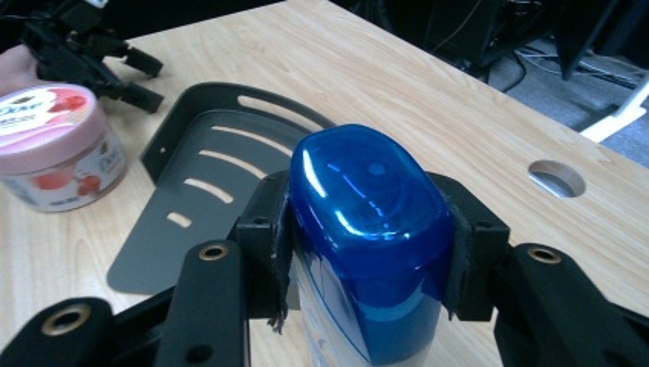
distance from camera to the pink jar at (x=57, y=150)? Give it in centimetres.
25.5 cm
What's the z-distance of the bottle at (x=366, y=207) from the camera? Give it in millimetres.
76 mm
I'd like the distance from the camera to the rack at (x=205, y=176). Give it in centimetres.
32.0 cm
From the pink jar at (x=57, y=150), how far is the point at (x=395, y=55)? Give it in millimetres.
415 mm
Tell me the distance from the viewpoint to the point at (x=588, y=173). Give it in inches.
12.6 in
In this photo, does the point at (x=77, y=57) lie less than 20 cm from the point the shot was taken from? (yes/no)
No
